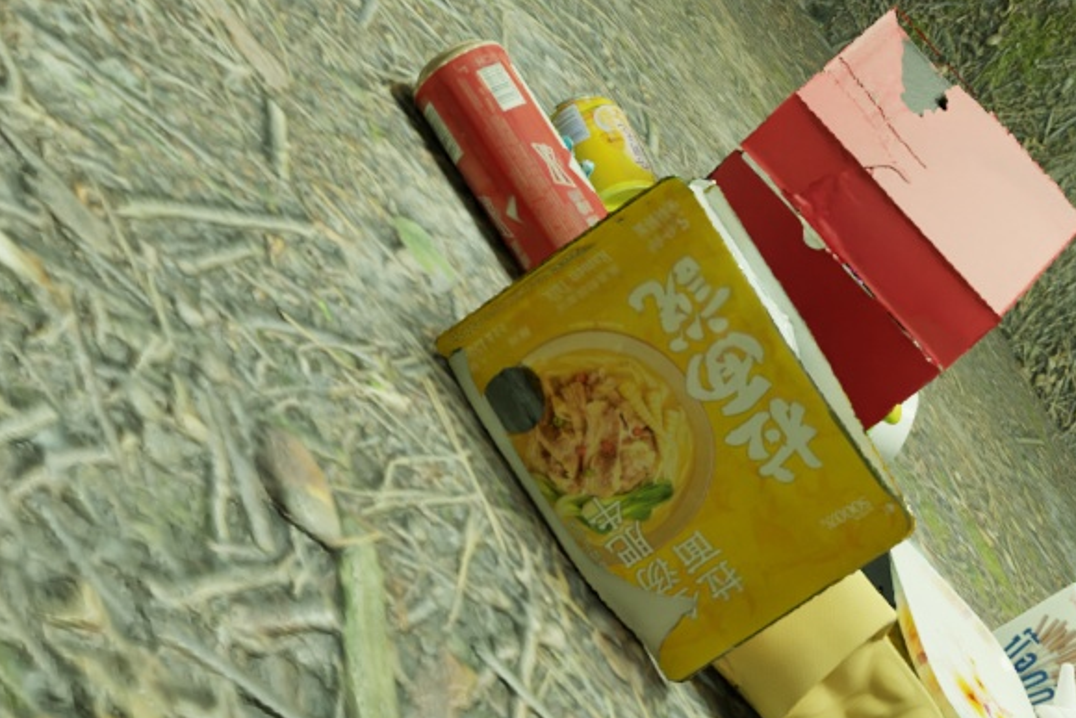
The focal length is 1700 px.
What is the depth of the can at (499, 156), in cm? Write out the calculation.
Edge pixels: (443, 53), (568, 243)
Actual size ≈ 14.5 cm
Size in the image = √((568 − 443)² + (243 − 53)²) = 227 px
Distance = focal length × actual size ÷ size in the image = 1700 × 14.5 ÷ 227 = 108.6 cm
